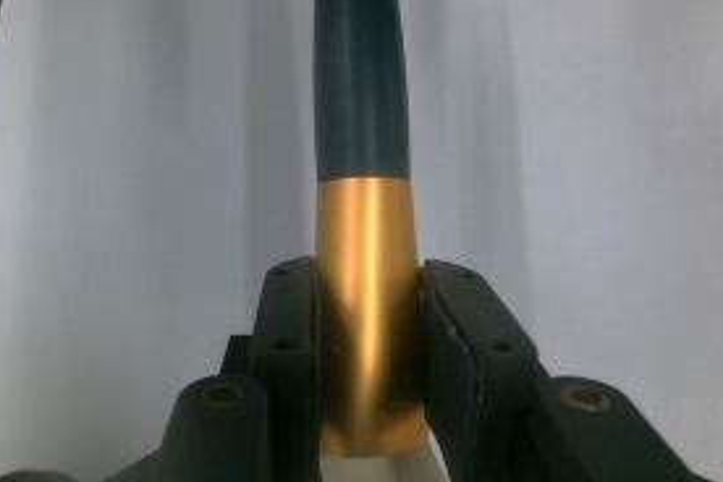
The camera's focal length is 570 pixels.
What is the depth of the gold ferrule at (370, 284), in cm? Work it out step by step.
Real size ~ 4.0 cm
Opposite edges: (367, 176), (375, 454)
Size in the image = sqrt((375 - 367)**2 + (454 - 176)**2) = 278 px
Distance = focal length * real size / size in the image = 570 * 4.0 / 278 = 8.2 cm
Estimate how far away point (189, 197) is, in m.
0.176
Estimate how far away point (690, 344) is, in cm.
17.1
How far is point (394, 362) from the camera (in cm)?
8.3
